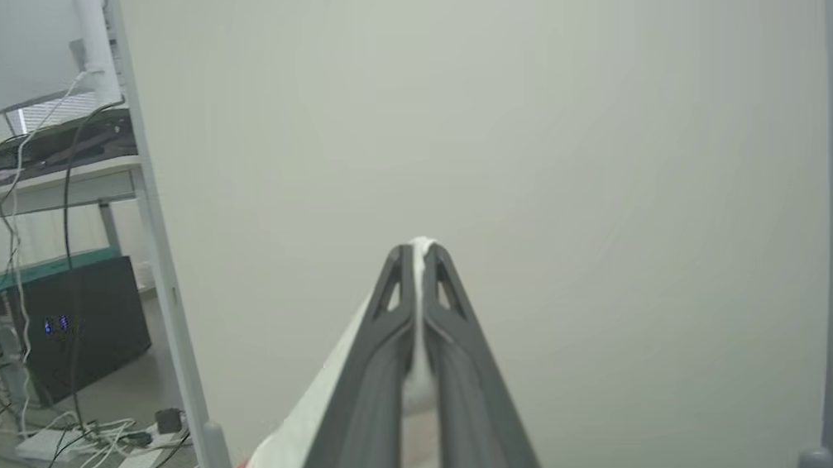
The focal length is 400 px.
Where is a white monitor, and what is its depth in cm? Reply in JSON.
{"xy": [24, 28], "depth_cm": 79.5}
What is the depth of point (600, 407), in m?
0.562
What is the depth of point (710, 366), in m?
0.519
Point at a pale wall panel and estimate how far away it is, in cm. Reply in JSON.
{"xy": [520, 152], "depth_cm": 52.5}
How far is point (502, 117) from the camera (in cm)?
52.1
